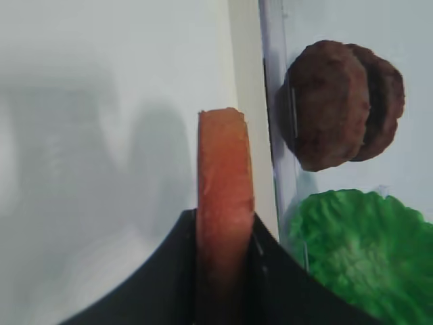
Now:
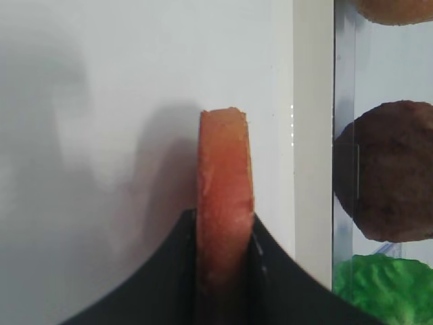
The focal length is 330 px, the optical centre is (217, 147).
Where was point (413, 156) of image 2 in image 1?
[326, 87]
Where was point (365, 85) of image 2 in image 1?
hidden
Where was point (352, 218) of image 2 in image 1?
[293, 154]
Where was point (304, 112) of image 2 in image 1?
[242, 61]
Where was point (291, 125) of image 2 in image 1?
[233, 74]
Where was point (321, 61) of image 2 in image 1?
[249, 14]
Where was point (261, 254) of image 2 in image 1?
on the gripper
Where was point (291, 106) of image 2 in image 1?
[232, 57]
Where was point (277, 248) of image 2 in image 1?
on the gripper
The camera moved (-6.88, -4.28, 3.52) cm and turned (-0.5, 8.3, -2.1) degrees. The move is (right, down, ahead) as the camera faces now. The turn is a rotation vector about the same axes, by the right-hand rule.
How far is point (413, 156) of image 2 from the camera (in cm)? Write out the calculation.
Same point in image 1: (326, 87)
Lens distortion: small
Corrected for the turn = (326, 87) rotated by (0.5, -8.3, 2.1) degrees = (277, 89)
Disparity in x = 277 − 413 = -136 px
Pixels from centre = 277 − 217 = 60 px
Depth = (focal length × move right − pixels from centre × move ahead) / disparity = (330 × (-6.88) − 60 × 3.52) / (-136) = (-2270.4 − 211.2) / (-136) = -2481.6 / (-136) = 18.2 cm
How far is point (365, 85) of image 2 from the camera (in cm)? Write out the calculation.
Same point in image 1: hidden, so can't triangulate
Depth by eye ≈ 27.8 cm
